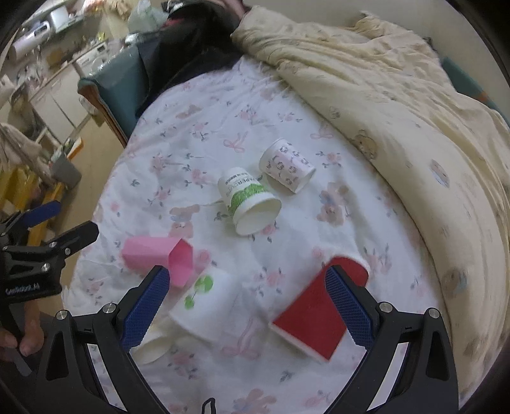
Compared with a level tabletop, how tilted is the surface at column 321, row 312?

24°

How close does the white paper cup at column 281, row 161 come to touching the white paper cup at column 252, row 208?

1.2in

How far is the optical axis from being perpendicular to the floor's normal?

63°

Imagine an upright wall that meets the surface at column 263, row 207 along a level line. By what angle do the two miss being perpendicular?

85°

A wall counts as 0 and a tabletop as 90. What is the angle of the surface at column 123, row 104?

0°

